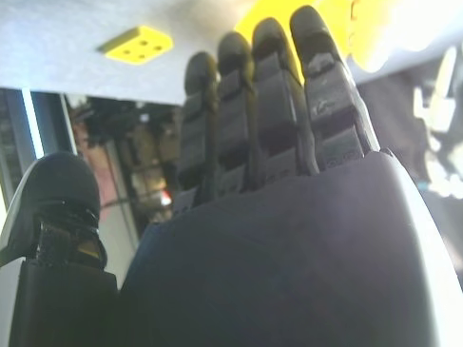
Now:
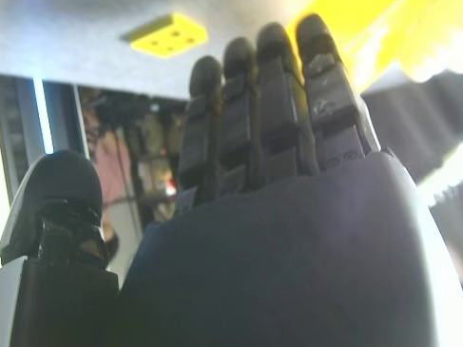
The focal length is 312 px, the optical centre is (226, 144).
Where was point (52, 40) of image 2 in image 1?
[37, 54]
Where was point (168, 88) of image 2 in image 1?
[148, 93]
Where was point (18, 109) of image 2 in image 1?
[9, 121]
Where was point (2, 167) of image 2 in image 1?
out of view
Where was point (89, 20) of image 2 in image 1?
[67, 35]
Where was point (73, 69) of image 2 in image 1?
[58, 80]
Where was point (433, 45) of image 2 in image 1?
[369, 40]
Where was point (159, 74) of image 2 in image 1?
[135, 80]
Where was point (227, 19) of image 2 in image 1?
[187, 28]
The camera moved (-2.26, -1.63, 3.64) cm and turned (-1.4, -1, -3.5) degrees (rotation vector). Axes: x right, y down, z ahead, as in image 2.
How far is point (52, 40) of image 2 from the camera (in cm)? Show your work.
Match in image 1: (37, 54)
Lens distortion: small
With the camera's turn undone = (37, 54) rotated by (1.4, 1, 3.5) degrees = (49, 35)
Shift in y = 35 − 40 = -5 px, too small to triangulate
Depth by eye ≈ 20.3 cm
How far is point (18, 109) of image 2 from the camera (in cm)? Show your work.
Match in image 1: (9, 121)
Lens distortion: small
With the camera's turn undone = (9, 121) rotated by (1.4, 1, 3.5) degrees = (18, 101)
Shift in y = 101 − 109 = -8 px, too small to triangulate
Depth by eye ≈ 39.2 cm
